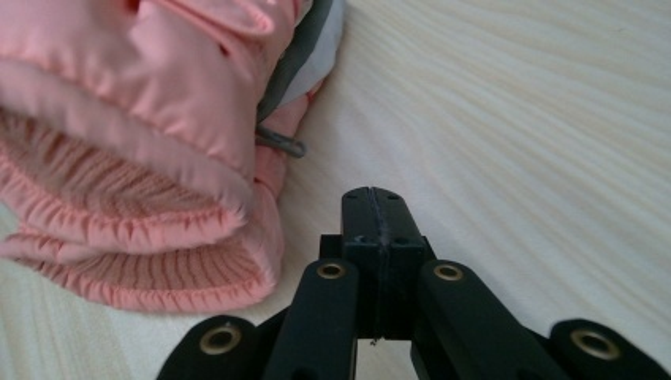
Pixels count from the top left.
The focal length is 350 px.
distance from camera to the ribbed pink cuffs at column 143, row 238 (centimeters)?
10.5 cm
In this picture, how far from the camera is point column 103, row 233 (centimeters)?
11.3 cm
Between point column 291, row 108 and point column 598, row 301, which is further from where the shot was taken?
point column 291, row 108
What's the distance from my viewpoint to point column 374, row 160 (centimeters)?
16.5 cm
Distance from the ribbed pink cuffs at column 143, row 238 to point column 640, row 87 (centimeters)?
22.2 cm
